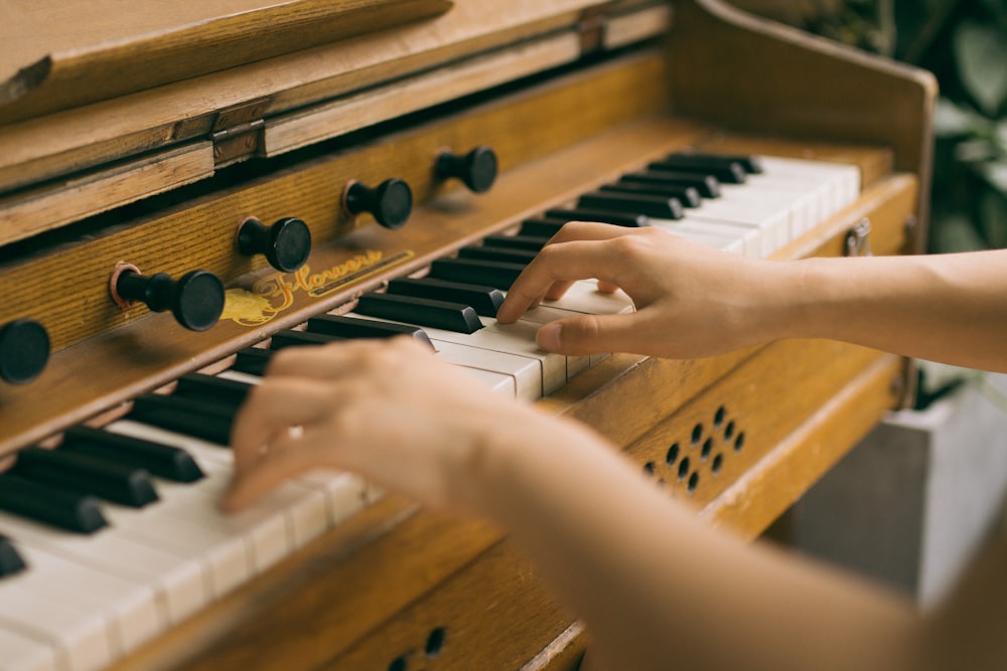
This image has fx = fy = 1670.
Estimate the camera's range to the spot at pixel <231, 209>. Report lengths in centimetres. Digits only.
104.2

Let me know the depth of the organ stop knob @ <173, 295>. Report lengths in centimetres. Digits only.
94.0

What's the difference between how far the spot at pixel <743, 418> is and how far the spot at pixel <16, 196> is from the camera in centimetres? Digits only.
30.2

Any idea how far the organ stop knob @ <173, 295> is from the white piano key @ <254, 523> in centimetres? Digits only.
19.6

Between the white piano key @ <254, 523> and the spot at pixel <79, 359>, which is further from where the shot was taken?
spot at pixel <79, 359>

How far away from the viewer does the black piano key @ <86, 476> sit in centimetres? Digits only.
82.6

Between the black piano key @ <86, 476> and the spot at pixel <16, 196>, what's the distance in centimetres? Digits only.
17.7

